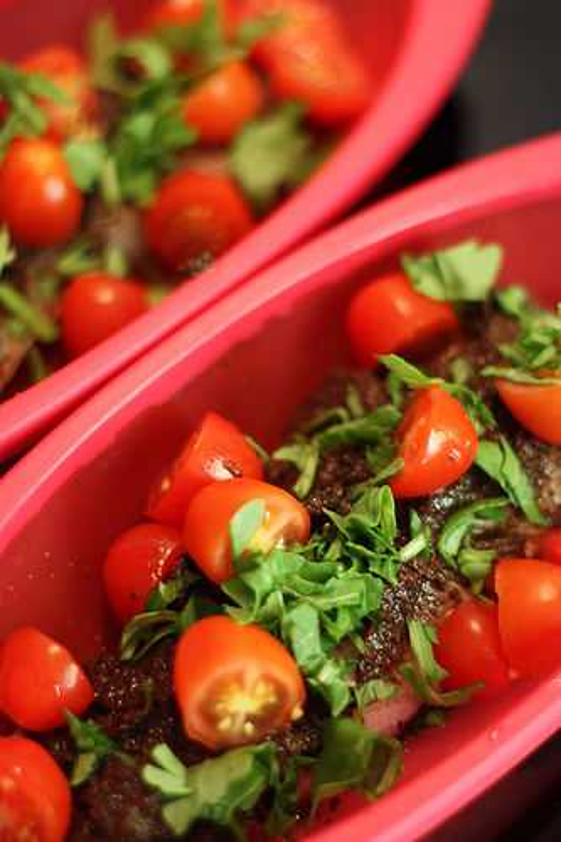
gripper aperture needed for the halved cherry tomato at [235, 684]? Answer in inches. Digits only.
1.0
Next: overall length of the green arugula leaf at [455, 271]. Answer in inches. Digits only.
0.8
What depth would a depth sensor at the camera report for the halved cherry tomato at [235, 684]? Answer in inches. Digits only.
13.8
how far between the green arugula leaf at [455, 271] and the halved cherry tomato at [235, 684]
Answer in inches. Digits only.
4.8
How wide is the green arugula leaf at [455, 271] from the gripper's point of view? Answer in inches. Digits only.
0.5
